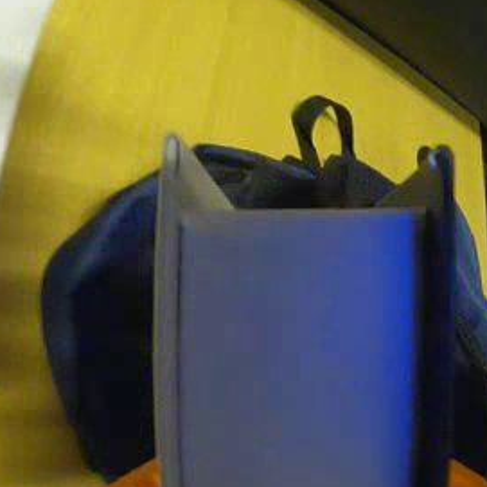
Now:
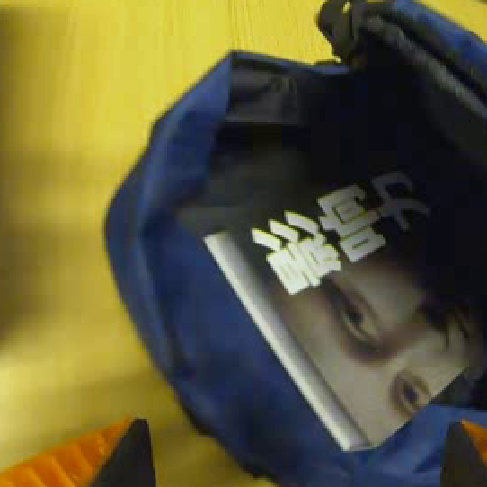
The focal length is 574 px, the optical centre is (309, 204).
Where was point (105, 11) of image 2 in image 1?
[99, 67]
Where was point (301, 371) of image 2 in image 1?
hidden
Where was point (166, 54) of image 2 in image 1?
[141, 124]
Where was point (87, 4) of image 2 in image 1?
[85, 56]
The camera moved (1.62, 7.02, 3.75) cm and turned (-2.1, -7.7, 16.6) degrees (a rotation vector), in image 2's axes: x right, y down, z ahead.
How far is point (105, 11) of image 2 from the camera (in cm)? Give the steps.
Match in image 1: (99, 67)
Lens distortion: too large to triangulate
Depth ≈ 37.7 cm
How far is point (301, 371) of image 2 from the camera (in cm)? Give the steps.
Match in image 1: hidden, so can't triangulate
Depth ≈ 31.1 cm
